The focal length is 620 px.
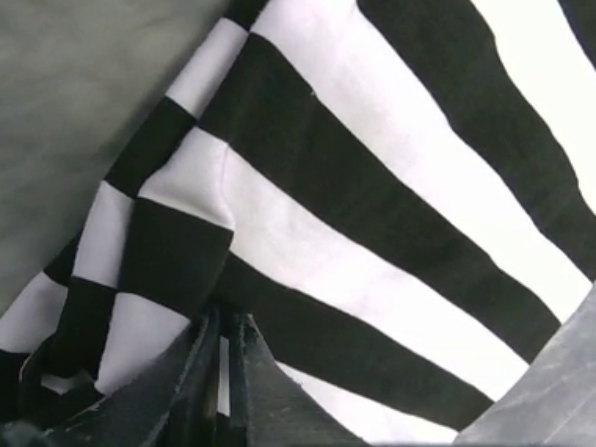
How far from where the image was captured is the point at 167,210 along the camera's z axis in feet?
0.407

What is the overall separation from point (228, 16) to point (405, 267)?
0.091 m

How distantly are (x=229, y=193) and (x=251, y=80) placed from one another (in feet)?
0.080

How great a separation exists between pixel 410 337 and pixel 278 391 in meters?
0.111

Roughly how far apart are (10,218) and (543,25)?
0.148 meters

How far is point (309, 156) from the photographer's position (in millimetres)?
144

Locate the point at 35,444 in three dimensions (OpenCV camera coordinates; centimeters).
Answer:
(-1.4, 1.2, 3.2)

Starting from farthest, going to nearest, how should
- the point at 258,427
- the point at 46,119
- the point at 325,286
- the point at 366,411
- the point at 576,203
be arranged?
the point at 576,203 > the point at 366,411 > the point at 325,286 > the point at 46,119 > the point at 258,427

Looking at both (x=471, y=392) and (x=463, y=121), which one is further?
(x=471, y=392)

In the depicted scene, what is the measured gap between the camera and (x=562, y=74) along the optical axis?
0.192 m

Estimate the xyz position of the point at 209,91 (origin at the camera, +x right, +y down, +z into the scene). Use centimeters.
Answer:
(-1.8, -2.7, 12.5)

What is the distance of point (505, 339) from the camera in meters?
0.234

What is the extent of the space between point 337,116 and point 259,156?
0.073ft

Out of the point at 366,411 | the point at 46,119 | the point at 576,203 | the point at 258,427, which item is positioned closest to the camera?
the point at 258,427

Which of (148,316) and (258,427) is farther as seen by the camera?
(148,316)

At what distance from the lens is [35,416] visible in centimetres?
12.5

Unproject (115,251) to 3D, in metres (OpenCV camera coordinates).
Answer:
(-0.038, 0.006, 0.124)

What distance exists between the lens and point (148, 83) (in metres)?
0.122

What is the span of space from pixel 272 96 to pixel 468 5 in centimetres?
6.0

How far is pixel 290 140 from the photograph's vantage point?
0.139 meters

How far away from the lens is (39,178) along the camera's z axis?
4.58 inches

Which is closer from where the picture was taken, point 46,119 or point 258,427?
point 258,427

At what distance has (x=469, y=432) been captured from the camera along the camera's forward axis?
29.7cm
